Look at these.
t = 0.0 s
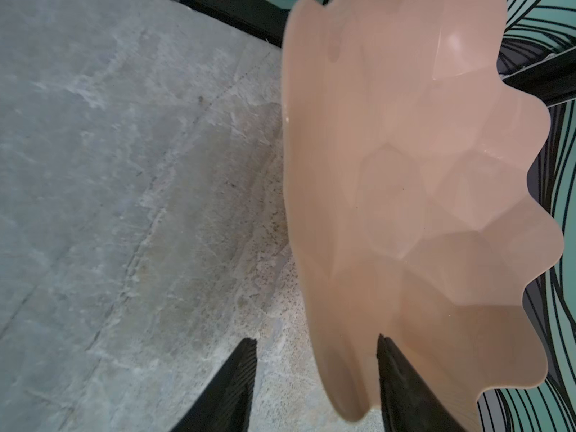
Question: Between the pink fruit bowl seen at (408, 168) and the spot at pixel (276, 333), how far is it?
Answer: 0.146 metres

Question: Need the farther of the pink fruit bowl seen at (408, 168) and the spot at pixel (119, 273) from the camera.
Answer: The pink fruit bowl seen at (408, 168)

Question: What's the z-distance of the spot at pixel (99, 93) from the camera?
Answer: 0.107 metres

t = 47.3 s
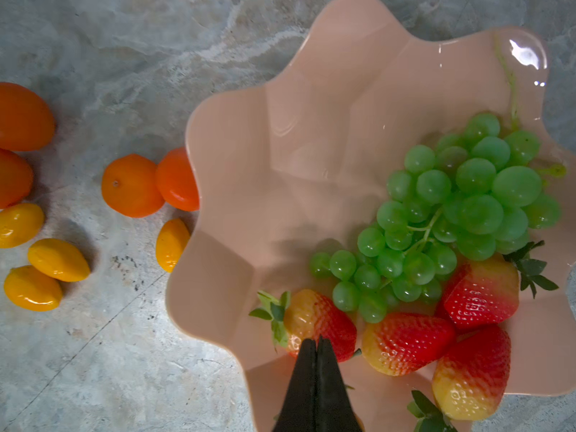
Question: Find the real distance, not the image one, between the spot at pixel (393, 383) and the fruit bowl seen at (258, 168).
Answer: 0.168 metres

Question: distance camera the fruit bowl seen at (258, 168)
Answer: 0.165 metres

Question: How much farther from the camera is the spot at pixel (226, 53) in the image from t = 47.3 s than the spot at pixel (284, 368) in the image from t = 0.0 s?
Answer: 0.057 metres

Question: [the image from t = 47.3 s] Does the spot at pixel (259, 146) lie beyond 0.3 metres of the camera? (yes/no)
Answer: No

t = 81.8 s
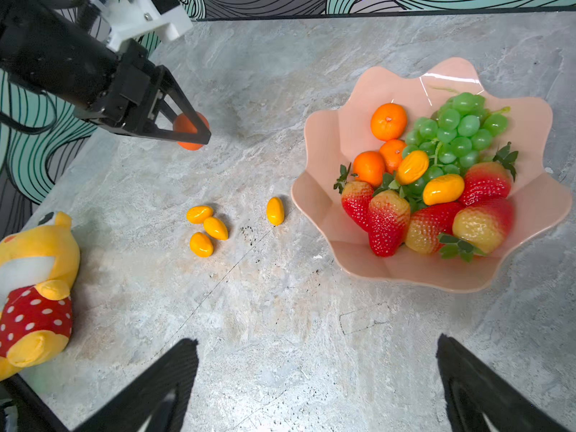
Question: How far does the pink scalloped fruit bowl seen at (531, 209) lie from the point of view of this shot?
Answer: 0.187 metres

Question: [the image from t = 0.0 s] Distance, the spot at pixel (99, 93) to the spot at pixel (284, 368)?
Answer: 0.149 metres

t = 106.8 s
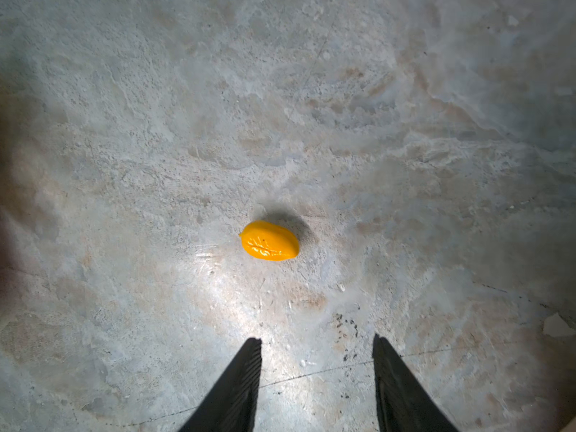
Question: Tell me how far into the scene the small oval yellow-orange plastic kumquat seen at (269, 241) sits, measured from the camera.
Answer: 0.153 metres

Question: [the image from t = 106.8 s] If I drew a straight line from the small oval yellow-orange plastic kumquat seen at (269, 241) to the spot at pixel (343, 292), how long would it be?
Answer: 0.063 metres

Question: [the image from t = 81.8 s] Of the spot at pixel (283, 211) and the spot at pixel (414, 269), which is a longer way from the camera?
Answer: The spot at pixel (283, 211)

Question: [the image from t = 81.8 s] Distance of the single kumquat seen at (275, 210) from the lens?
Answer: 0.316 metres

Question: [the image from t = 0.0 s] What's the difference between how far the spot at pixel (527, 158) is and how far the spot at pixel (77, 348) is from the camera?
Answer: 0.070 metres

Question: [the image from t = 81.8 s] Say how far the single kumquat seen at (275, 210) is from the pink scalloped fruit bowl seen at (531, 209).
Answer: 0.259 metres

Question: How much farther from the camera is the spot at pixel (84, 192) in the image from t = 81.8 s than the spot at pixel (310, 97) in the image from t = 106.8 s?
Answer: 0.338 metres

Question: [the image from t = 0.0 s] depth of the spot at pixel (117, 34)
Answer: 0.111 metres

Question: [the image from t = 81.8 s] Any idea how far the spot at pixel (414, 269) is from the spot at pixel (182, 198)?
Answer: 0.355 metres

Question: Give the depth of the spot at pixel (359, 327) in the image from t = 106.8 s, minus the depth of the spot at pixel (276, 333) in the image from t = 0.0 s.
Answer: 0.031 metres

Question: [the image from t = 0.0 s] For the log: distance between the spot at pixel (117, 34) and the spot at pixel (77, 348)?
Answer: 0.119 metres

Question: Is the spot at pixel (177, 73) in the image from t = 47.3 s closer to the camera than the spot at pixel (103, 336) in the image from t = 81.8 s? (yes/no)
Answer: Yes

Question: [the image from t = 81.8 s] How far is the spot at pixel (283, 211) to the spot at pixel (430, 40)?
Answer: 0.342 metres

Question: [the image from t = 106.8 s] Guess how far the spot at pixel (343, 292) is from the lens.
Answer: 0.167 metres

